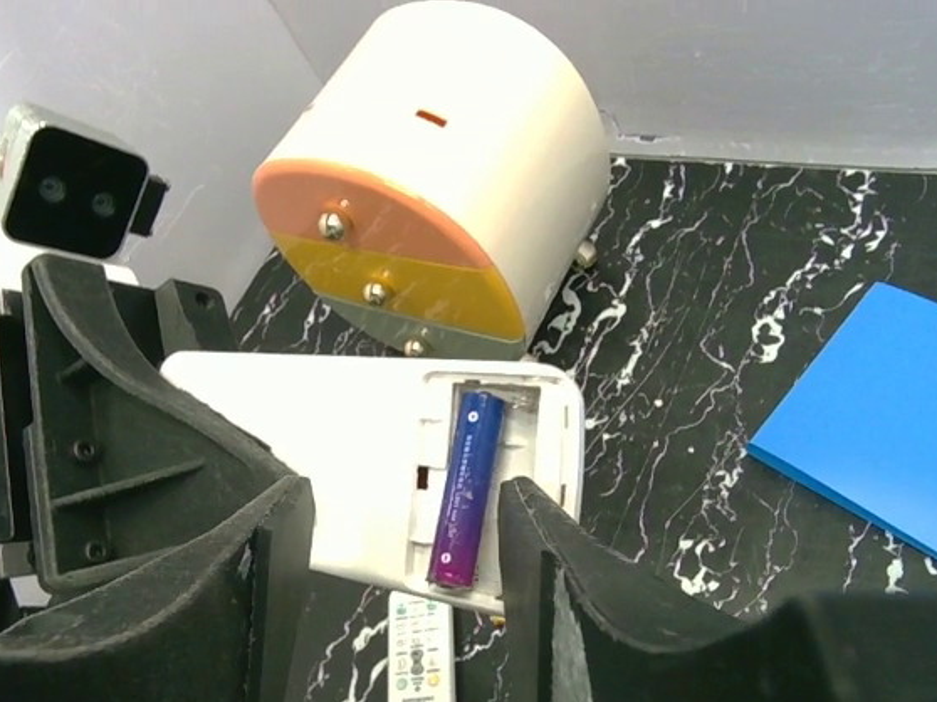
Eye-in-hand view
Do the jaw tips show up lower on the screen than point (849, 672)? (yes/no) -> No.
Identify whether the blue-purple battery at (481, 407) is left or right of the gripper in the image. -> Right, that's it.
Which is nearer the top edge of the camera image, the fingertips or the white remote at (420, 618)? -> The fingertips are nearer the top of the camera image than the white remote at (420, 618).
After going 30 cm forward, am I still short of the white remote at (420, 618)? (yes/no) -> No.
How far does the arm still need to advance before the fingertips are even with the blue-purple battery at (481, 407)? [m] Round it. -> Roughly 0.02 m.
